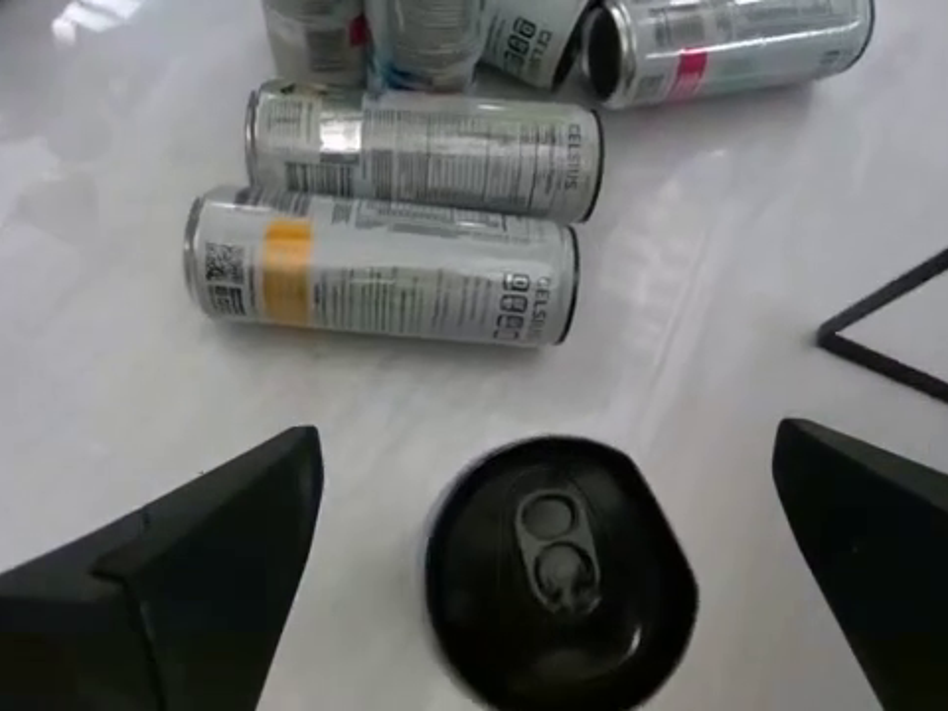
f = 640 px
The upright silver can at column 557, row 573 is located 2.6 centimetres from the end effector's fingertips.
